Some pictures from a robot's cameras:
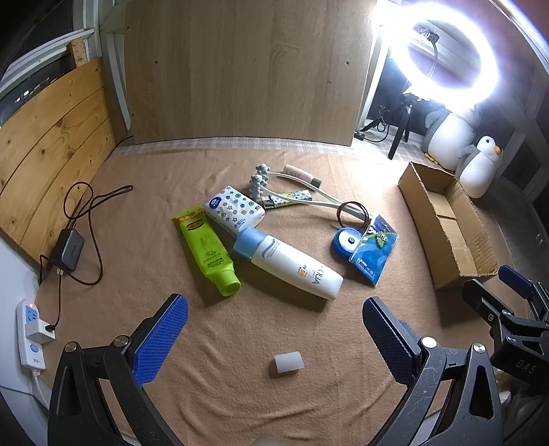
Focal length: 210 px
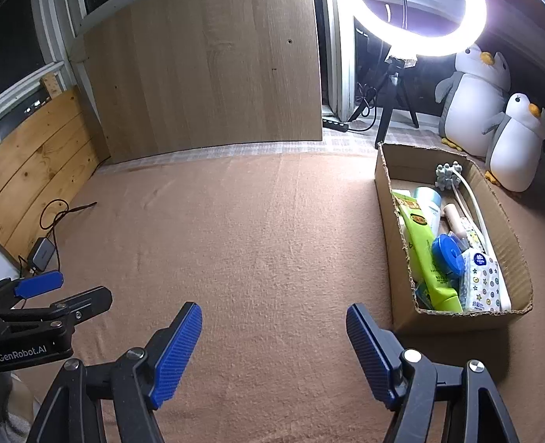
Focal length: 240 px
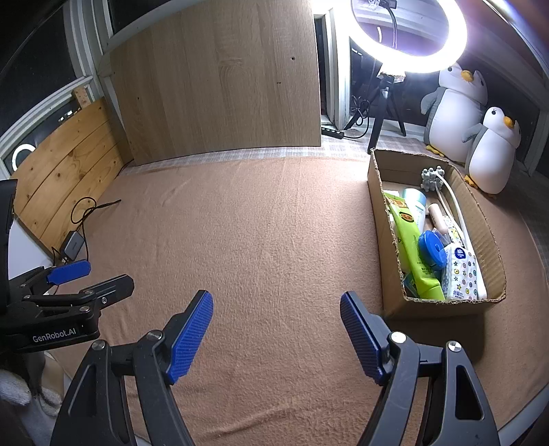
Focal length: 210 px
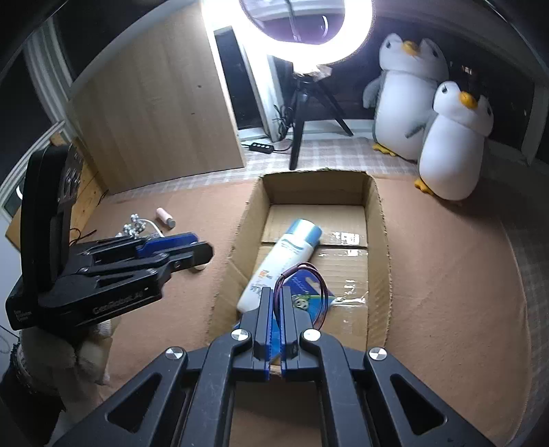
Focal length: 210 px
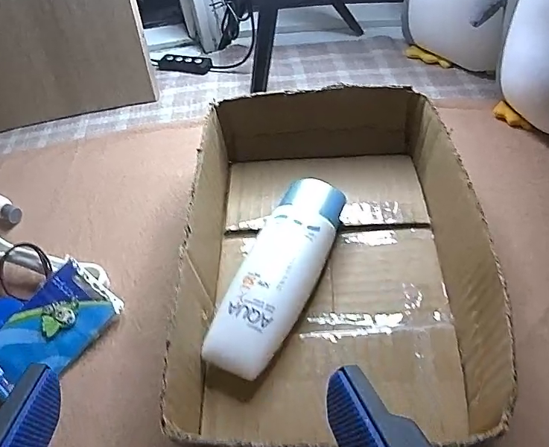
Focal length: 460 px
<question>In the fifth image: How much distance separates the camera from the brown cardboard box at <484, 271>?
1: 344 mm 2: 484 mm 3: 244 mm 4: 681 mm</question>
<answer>3: 244 mm</answer>
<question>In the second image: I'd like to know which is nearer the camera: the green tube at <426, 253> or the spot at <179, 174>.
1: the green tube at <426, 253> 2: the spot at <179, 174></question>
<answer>1: the green tube at <426, 253></answer>
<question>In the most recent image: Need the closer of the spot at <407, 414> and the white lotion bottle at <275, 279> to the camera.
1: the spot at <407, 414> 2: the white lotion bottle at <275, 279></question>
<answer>1: the spot at <407, 414></answer>
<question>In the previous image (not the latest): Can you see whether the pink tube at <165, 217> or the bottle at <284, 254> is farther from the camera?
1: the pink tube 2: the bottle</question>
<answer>1: the pink tube</answer>
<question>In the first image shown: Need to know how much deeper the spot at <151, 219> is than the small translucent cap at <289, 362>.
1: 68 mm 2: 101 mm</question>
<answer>2: 101 mm</answer>
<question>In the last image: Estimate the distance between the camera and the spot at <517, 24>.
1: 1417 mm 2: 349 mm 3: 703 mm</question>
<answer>2: 349 mm</answer>
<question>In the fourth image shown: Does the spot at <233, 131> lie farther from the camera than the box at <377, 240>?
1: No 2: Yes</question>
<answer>2: Yes</answer>
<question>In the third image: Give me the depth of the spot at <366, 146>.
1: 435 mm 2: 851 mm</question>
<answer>1: 435 mm</answer>
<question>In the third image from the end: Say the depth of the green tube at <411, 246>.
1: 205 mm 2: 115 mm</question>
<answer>1: 205 mm</answer>
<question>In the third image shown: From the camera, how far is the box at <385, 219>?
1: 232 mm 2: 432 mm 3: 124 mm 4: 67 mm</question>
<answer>1: 232 mm</answer>
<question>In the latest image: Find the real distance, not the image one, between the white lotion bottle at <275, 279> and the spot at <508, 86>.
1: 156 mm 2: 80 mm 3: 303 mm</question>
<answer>3: 303 mm</answer>
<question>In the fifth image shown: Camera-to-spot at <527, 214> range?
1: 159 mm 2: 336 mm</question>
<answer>2: 336 mm</answer>
